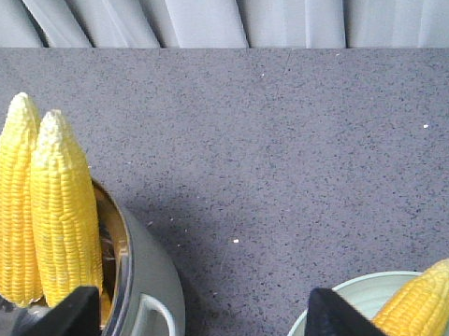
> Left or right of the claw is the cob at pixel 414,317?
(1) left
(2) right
2
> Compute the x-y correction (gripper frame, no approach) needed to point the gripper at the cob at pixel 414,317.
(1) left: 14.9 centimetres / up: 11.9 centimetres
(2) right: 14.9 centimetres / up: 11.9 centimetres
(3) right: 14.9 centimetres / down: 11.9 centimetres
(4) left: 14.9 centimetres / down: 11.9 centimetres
3
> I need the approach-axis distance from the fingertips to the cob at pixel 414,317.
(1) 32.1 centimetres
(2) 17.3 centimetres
2
